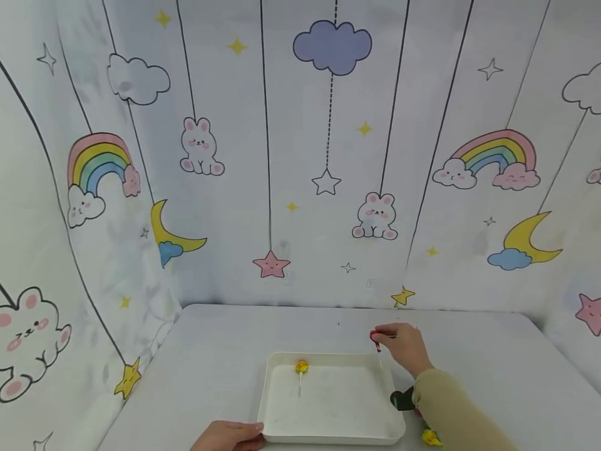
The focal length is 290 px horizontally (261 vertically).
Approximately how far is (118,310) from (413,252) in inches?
26.96

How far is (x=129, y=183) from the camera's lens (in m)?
0.595

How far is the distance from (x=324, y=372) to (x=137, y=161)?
0.656 metres

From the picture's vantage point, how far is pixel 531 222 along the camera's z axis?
705mm

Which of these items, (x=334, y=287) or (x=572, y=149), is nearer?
(x=572, y=149)

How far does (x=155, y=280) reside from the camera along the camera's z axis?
71.2cm

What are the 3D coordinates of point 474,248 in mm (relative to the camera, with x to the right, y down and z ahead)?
(457, 68, 759)

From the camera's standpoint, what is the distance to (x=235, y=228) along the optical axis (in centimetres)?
77.0

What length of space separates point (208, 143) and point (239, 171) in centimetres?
9.4

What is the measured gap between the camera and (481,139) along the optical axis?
60.5 cm

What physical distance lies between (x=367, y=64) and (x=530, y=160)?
422 mm

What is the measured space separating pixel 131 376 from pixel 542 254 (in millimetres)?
1032

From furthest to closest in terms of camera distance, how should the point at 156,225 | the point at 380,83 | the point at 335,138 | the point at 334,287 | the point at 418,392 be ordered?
the point at 334,287, the point at 156,225, the point at 335,138, the point at 380,83, the point at 418,392

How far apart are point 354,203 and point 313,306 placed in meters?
0.381

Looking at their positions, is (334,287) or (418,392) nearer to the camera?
(418,392)

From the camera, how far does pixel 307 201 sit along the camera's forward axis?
706mm

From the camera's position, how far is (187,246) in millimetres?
808

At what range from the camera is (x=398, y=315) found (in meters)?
0.867

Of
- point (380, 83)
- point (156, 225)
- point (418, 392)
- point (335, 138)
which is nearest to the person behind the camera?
point (418, 392)

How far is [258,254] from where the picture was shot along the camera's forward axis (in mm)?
804

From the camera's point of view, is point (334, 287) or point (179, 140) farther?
point (334, 287)

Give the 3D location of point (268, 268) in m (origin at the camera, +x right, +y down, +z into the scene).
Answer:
(-0.088, 0.134, 0.825)

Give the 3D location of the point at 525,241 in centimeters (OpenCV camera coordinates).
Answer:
(57.7, 4.6, 73.6)
